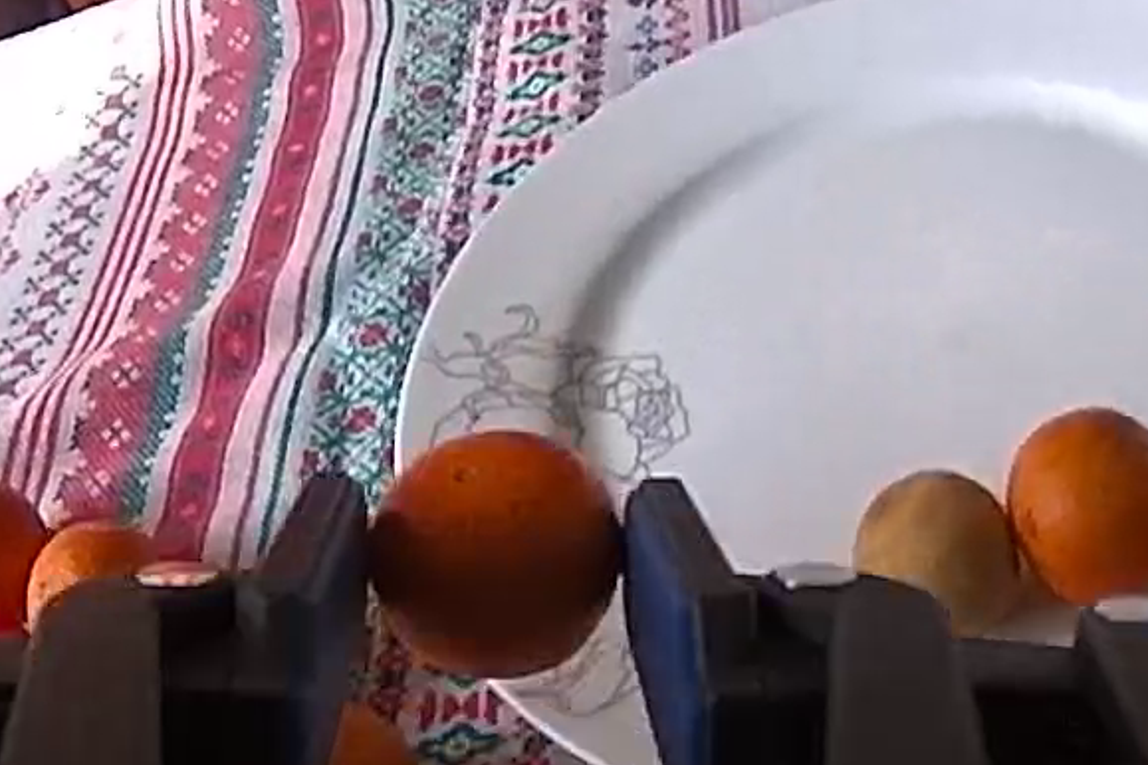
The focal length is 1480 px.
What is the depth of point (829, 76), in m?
0.330
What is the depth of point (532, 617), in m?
0.135
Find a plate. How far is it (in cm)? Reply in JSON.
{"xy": [1006, 218], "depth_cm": 28.6}
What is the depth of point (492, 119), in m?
0.370
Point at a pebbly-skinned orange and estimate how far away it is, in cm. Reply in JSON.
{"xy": [496, 551], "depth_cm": 13.4}
